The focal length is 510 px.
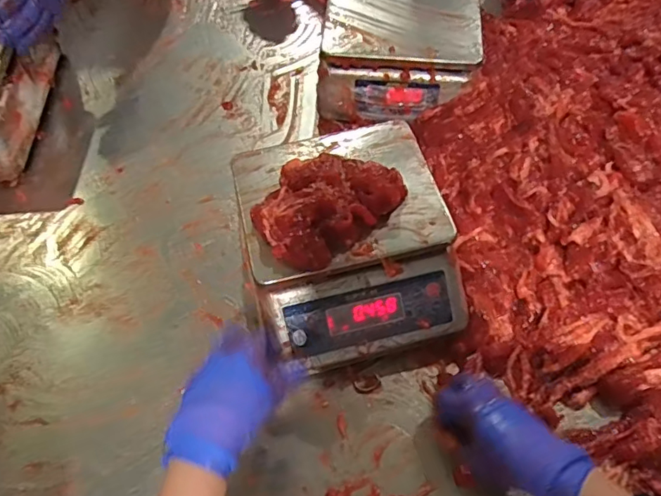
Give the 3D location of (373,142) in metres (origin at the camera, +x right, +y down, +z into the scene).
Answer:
(0.053, -0.130, 0.626)

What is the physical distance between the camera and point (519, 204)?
630mm

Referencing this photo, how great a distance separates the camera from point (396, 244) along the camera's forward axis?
544 millimetres

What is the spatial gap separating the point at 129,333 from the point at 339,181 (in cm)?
31.7

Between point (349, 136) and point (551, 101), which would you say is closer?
point (349, 136)

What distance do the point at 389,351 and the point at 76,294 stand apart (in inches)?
15.83

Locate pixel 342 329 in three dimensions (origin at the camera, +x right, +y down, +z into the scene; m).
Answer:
(0.013, 0.090, 0.563)

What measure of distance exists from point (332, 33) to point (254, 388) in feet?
1.71

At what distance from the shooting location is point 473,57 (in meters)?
0.70

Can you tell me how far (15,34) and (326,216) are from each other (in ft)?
1.79

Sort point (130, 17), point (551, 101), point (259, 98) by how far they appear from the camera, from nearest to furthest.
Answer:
point (551, 101), point (259, 98), point (130, 17)

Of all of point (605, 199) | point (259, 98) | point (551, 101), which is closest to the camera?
point (605, 199)

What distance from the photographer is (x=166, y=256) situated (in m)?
0.68

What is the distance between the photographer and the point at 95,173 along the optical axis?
75.5 cm

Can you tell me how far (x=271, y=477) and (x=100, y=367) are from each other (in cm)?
24.2

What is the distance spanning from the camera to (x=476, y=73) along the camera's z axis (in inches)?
28.51

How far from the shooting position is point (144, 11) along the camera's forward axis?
911 mm

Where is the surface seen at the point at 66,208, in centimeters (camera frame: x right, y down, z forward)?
(-37.2, -5.6, 72.2)

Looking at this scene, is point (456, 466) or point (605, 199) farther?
point (605, 199)

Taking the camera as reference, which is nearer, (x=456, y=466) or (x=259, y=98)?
(x=456, y=466)

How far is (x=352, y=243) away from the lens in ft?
1.78

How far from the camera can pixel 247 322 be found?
62.0cm

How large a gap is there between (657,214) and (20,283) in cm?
77.7
